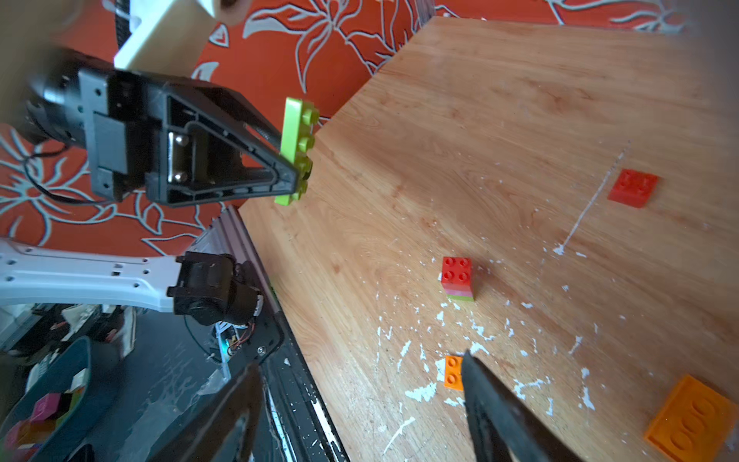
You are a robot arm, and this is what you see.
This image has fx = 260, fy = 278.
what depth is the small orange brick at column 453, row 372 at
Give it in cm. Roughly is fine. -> about 30 centimeters
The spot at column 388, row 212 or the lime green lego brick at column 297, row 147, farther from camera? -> the spot at column 388, row 212
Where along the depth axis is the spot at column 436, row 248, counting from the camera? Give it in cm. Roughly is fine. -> about 39 centimeters
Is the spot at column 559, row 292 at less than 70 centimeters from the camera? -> yes
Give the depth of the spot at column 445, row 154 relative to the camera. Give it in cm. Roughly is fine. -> about 46 centimeters
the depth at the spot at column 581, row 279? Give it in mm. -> about 294 millimeters
